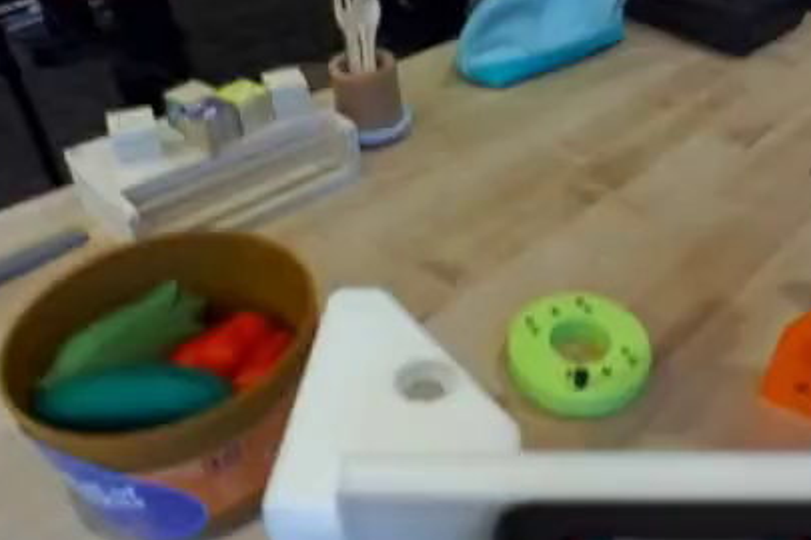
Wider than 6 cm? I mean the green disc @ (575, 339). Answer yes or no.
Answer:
Yes.
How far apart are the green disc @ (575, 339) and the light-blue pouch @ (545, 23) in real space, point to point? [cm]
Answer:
41.1
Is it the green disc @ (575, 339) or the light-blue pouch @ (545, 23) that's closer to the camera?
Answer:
green disc
